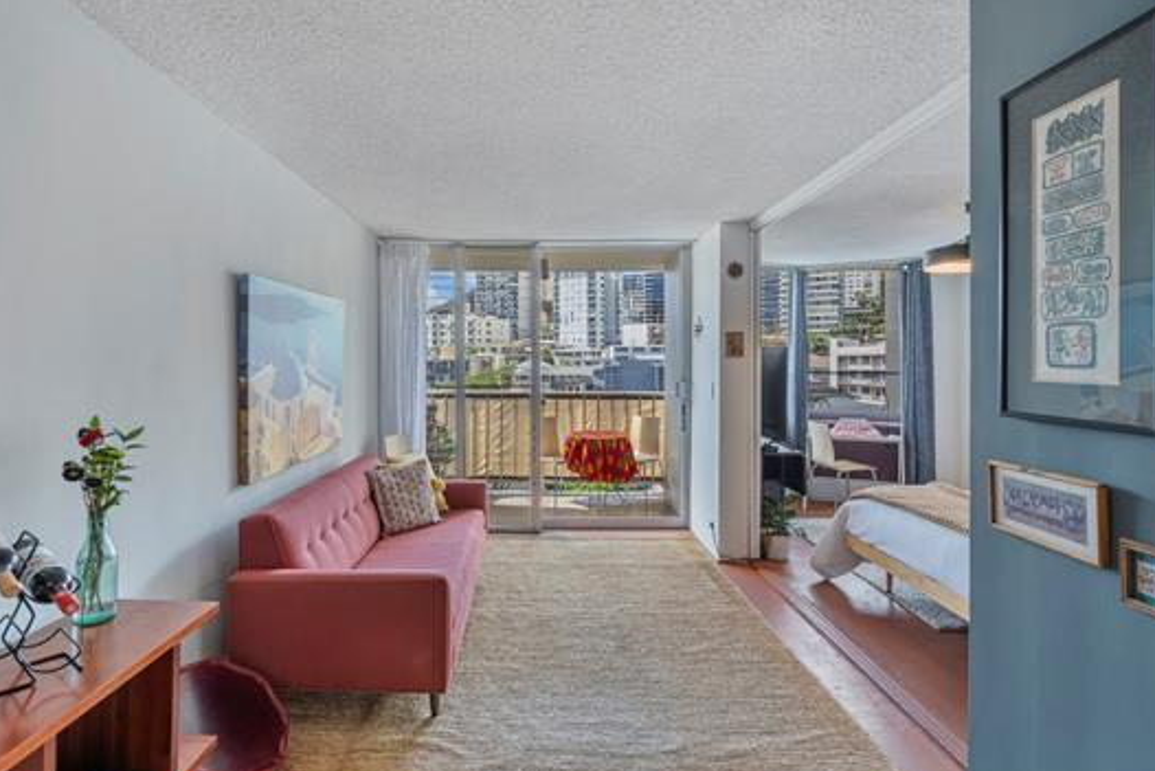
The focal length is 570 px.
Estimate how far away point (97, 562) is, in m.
1.474
